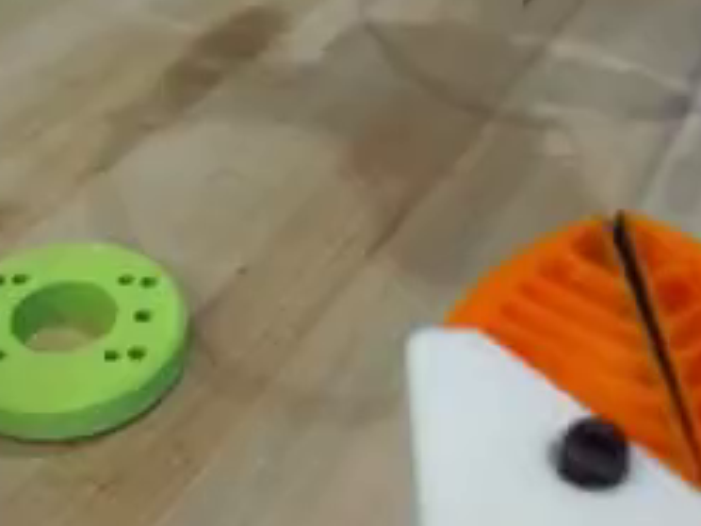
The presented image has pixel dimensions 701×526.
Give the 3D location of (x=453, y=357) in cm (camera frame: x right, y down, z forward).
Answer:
(1.3, 1.2, 12.8)

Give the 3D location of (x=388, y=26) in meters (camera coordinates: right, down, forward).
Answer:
(0.023, -0.140, 0.601)

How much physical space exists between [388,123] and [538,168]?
0.080 m

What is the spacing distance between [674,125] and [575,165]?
0.233 ft

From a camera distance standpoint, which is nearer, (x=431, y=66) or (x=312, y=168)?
(x=312, y=168)

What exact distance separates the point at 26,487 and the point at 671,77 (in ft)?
1.337

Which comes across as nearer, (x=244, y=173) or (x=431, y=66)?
(x=244, y=173)

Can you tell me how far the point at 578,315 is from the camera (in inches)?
5.54

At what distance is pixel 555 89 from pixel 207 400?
28.2 cm

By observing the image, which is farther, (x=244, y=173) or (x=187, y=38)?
(x=187, y=38)

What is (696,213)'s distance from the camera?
47.7cm

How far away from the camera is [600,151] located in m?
0.512

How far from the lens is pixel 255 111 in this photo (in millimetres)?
525

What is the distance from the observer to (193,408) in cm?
37.4

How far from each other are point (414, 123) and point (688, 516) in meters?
0.431

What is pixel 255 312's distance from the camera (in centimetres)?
41.4

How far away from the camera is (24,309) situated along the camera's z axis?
38.6cm

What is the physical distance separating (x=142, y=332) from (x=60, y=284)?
43 millimetres

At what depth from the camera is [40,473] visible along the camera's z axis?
1.147 ft

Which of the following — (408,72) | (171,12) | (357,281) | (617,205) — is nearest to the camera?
(357,281)

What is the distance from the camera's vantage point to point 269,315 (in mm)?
413

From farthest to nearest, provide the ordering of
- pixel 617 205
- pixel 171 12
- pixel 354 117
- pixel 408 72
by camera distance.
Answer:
1. pixel 171 12
2. pixel 408 72
3. pixel 354 117
4. pixel 617 205

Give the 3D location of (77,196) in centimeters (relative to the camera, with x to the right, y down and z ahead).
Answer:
(-12.3, -3.0, 46.5)
